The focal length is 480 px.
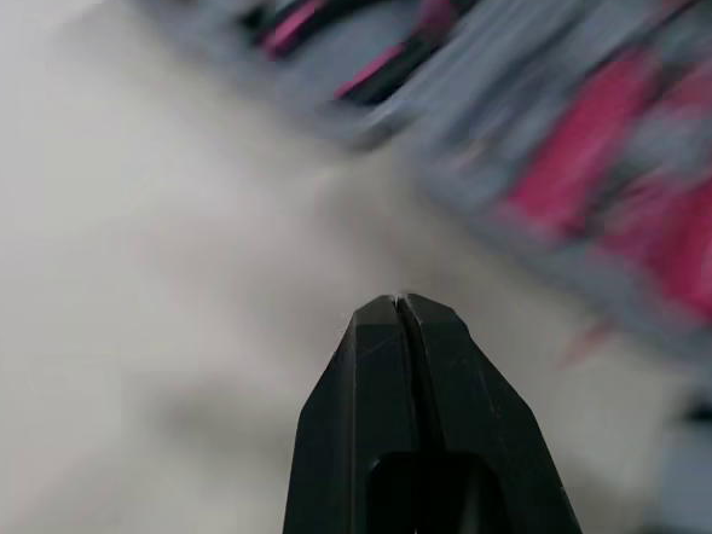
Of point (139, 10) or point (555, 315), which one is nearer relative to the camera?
point (555, 315)

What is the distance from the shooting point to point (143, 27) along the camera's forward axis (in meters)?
0.178

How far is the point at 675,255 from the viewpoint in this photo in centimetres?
15.6

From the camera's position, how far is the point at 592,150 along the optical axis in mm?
162

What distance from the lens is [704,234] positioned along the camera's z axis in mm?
158

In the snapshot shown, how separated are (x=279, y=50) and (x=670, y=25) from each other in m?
0.162

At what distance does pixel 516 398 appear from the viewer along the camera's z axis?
0.214 feet

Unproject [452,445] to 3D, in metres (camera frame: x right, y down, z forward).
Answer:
(0.012, 0.022, 0.057)

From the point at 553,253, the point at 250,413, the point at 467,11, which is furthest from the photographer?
the point at 467,11

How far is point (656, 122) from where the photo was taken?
17.4 centimetres

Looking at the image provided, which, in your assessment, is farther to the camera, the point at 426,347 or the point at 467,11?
the point at 467,11

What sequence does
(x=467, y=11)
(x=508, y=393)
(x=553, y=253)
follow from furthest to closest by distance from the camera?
(x=467, y=11) → (x=553, y=253) → (x=508, y=393)

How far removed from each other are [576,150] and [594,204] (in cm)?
2.0

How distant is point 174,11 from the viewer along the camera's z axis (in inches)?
6.67

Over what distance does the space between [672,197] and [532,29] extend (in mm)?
85

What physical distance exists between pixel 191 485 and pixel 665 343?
0.146 metres

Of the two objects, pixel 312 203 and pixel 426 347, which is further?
pixel 312 203

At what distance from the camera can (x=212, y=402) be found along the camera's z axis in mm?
123

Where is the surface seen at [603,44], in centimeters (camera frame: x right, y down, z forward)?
(9.8, -8.9, 18.8)

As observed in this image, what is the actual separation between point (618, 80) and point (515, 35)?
4.3 cm

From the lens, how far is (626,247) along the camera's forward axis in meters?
0.153

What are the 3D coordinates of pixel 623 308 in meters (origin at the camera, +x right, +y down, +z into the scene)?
(0.086, 0.013, 0.152)

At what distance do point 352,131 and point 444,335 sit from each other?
104mm
